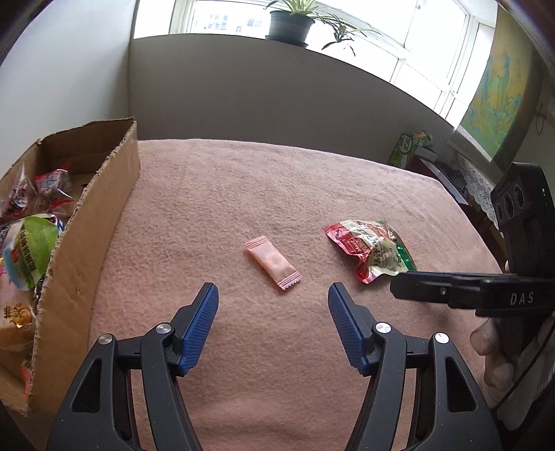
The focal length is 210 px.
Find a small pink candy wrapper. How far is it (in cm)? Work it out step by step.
Pixel: (273, 264)
Opposite edges: (251, 239), (293, 284)
Size in the image = √((293 - 251)² + (284 - 239)²) = 62 px
Physical size ≈ 4.9 cm
Depth = focal length × physical size / size in the image = 210 × 4.9 / 62 = 16.6 cm
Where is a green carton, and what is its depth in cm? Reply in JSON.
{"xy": [411, 146], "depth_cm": 73.5}
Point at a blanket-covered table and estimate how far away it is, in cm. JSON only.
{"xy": [278, 180], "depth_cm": 23.8}
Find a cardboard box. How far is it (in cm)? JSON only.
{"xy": [94, 222], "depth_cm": 10.2}
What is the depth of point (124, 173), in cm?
14.8
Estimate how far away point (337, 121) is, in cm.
70.4
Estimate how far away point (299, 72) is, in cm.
54.6
